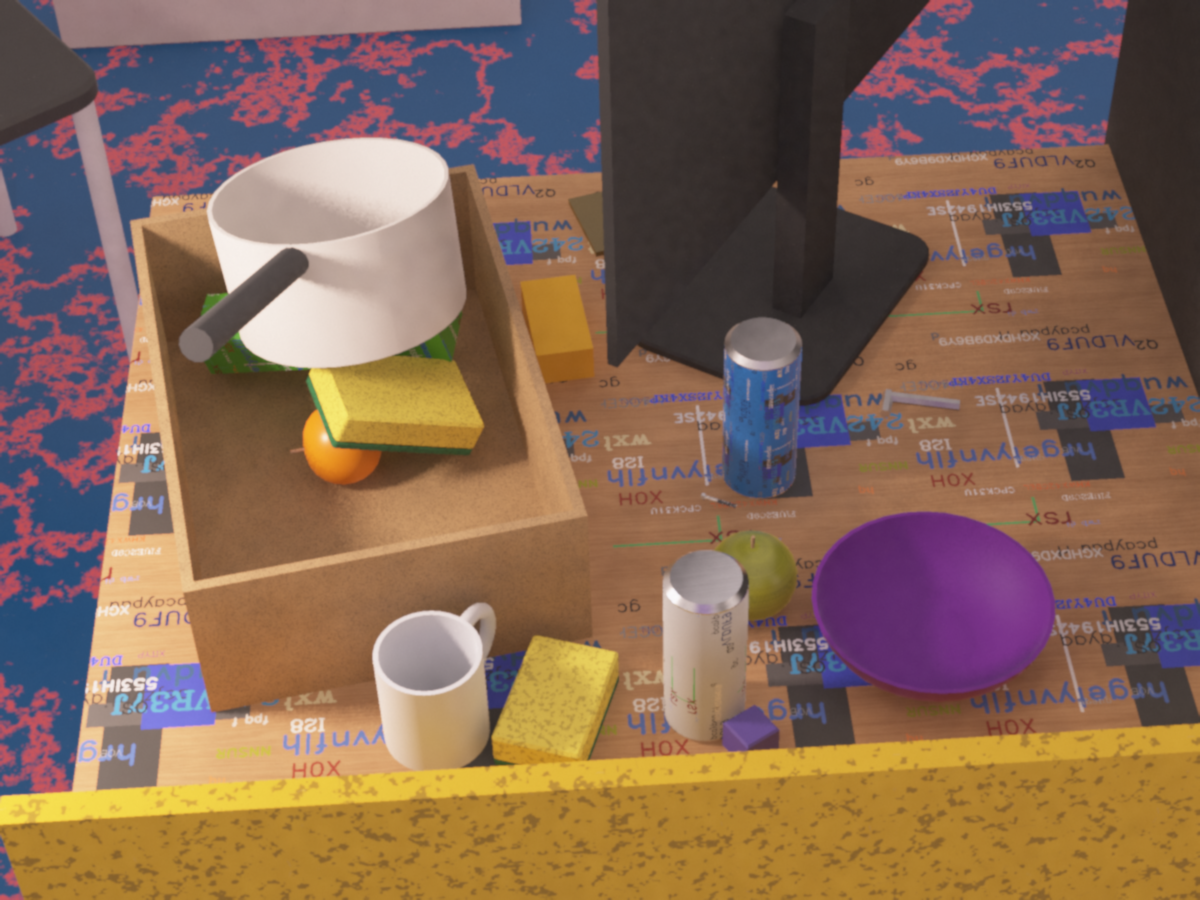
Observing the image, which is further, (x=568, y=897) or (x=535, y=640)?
(x=535, y=640)

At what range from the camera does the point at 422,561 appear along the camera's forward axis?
144.0cm

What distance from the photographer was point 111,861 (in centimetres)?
132.7

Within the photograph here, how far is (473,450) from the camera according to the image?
1658mm

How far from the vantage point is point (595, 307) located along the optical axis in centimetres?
177.2

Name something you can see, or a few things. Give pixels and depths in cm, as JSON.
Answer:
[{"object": "sponge", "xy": [556, 704], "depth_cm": 145.3}, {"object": "bowl", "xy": [933, 605], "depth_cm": 153.8}]

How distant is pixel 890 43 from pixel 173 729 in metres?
0.777

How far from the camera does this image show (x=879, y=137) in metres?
3.250

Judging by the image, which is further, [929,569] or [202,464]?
[202,464]

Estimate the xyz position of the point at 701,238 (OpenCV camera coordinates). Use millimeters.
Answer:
(71, -148, 1577)

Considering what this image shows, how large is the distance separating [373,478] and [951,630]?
1.415 ft

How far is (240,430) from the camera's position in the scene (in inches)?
66.09

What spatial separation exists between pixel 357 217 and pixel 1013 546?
0.538 meters

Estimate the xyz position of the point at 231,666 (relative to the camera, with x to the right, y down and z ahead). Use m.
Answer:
(-0.240, 0.141, 1.466)

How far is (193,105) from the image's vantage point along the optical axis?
334.6cm

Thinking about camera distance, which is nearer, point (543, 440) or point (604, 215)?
point (604, 215)

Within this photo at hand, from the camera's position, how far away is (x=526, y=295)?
1.739 m

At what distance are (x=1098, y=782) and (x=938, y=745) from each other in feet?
0.323
